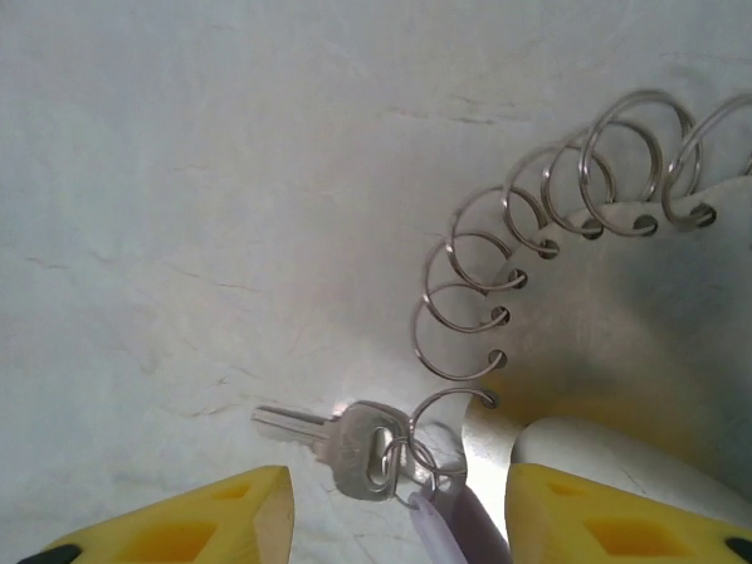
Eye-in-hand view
When handing tools across in bottom-to-top image order, which of the small silver key at pixel (359, 446) or the pale lilac tag at pixel (445, 543) passes over first?
[A] the pale lilac tag
[B] the small silver key
Answer: A
Taking the top-left corner as the origin, which would have the minimum y pixel coordinate, the pale lilac tag at pixel (445, 543) or the small silver key at pixel (359, 446)?
[A] the pale lilac tag
[B] the small silver key
Answer: B
